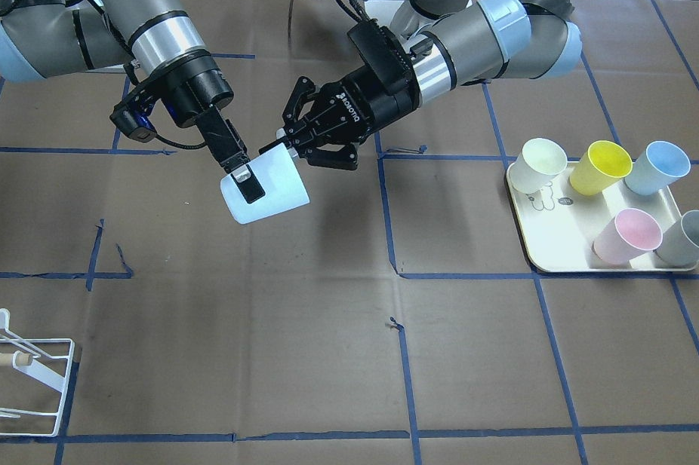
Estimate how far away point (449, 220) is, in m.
0.926
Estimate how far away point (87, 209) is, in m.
0.899
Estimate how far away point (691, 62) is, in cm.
115.0
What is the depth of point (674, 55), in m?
1.153
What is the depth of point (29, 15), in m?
0.625
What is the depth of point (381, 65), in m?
0.527
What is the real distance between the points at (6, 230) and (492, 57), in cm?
78.1
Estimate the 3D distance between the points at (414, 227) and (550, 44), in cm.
35.9
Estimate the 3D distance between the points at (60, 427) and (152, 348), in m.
0.157
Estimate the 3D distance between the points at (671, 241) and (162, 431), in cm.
85.5
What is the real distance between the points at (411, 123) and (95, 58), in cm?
60.6
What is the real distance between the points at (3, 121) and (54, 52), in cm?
42.3
